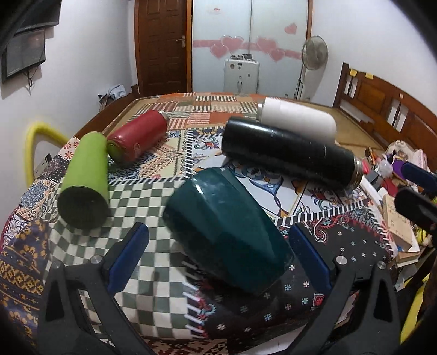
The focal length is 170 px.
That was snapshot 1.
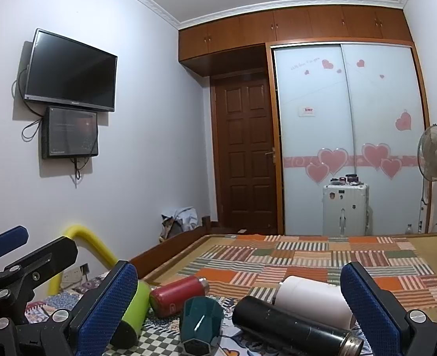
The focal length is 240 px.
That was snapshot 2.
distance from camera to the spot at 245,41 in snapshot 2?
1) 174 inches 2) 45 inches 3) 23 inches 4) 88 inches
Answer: 4
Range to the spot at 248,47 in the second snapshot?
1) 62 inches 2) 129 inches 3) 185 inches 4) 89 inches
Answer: 4
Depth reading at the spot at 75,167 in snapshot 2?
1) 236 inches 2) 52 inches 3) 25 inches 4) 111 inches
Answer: 2
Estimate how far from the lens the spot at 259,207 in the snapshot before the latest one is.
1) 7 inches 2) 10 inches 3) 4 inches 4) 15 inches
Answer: 3
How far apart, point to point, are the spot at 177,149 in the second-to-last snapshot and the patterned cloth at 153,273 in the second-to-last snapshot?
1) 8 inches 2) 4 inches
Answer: 1
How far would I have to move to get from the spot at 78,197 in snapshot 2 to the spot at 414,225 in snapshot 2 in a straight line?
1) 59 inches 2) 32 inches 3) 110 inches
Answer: 3
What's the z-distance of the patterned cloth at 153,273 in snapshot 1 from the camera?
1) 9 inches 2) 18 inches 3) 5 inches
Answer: 3
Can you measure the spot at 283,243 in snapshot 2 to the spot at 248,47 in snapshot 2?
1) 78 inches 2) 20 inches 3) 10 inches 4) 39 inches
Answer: 1
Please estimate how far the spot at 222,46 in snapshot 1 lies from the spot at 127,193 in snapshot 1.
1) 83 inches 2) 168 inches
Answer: 1
